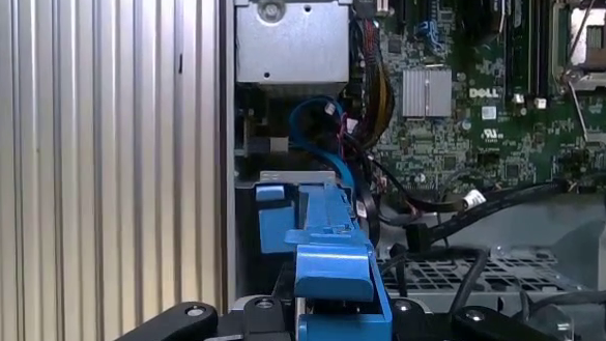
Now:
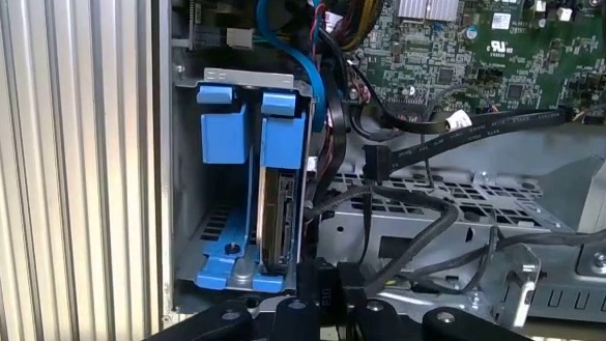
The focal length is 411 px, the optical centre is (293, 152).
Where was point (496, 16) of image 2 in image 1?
[484, 109]
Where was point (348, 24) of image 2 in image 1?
[366, 126]
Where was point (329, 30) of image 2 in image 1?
[350, 132]
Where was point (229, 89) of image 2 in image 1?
[281, 187]
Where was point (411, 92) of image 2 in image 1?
[422, 179]
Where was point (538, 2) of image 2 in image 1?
[516, 95]
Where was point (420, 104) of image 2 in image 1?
[431, 188]
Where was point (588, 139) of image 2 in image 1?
[586, 206]
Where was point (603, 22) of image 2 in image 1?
[573, 106]
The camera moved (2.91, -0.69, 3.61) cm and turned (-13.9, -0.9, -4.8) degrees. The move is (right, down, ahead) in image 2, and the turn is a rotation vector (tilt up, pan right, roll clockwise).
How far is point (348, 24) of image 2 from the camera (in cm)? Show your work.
In image 1: (366, 126)
Lens distortion: small
Corrected for the turn = (366, 126) rotated by (13.9, 0.9, 4.8) degrees = (382, 29)
Shift in x = 382 - 348 = 34 px
Pixels from centre = 382 - 293 = 89 px
Depth = (focal length * move right - pixels from centre * move ahead) / shift = (411 * 2.91 - 89 * 3.61) / 34 = (1196.01 - 321.29) / 34 = 874.72 / 34 = 25.7 cm
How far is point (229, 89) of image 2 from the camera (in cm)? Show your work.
In image 1: (281, 187)
Lens distortion: small
Corrected for the turn = (281, 187) rotated by (13.9, 0.9, 4.8) degrees = (289, 86)
Shift in x = 289 - 229 = 60 px
Pixels from centre = 289 - 293 = -4 px
Depth = (focal length * move right - pixels from centre * move ahead) / shift = (411 * 2.91 - (-4) * 3.61) / 60 = (1196.01 - (-14.44)) / 60 = 1210.45 / 60 = 20.2 cm
